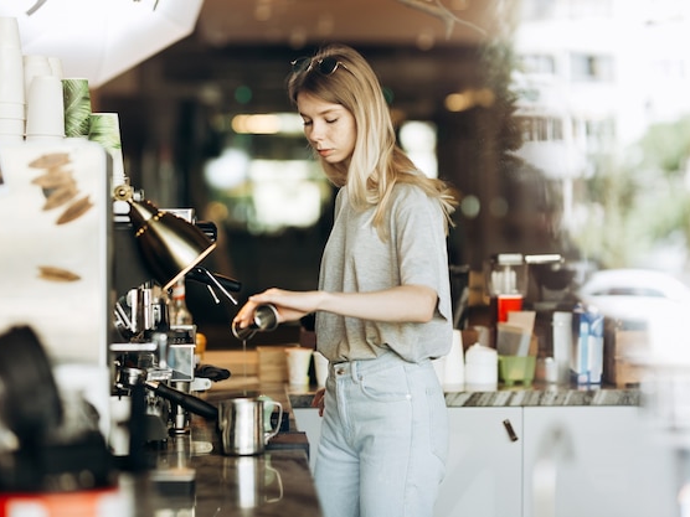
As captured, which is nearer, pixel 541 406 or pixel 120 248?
pixel 120 248

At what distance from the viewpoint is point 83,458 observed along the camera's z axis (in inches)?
48.8

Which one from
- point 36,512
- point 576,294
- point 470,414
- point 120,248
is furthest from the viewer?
point 576,294

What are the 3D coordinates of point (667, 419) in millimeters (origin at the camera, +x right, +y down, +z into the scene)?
(1078, 540, 3819)

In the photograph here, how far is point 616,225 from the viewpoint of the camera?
4.75 meters

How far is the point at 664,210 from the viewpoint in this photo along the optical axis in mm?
4709

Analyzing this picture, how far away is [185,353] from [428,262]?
2.53 ft

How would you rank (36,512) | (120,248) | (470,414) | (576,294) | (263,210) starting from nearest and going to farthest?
(36,512) < (120,248) < (470,414) < (576,294) < (263,210)

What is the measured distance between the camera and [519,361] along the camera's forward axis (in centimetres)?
397

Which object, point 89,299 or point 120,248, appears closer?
point 89,299

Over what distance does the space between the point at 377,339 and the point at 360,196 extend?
0.30 meters

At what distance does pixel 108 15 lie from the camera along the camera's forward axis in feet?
13.8

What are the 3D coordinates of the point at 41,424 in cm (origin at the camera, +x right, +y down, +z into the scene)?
(-33, 18, 124)

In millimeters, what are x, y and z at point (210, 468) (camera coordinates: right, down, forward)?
(-257, 400, 2185)

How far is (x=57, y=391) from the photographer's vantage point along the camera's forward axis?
49.9 inches

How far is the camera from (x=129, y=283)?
2210 mm

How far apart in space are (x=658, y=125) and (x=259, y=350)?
187 centimetres

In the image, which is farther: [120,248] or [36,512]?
[120,248]

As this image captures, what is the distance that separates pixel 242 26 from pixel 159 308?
257 cm

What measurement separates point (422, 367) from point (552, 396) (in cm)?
143

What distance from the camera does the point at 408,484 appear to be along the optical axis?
2321 millimetres

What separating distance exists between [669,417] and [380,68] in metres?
2.25

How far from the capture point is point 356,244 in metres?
2.44
